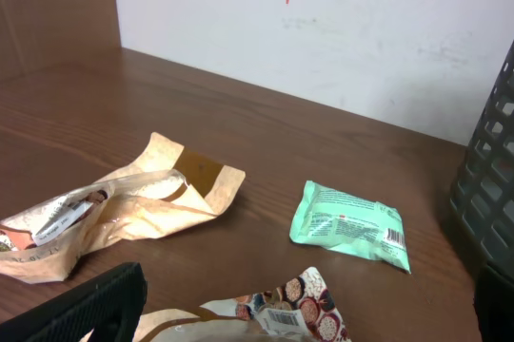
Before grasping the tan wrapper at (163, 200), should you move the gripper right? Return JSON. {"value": false}
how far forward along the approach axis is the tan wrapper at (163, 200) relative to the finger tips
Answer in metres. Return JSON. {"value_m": 0.164}
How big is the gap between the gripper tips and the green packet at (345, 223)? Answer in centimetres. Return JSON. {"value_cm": 21.7}
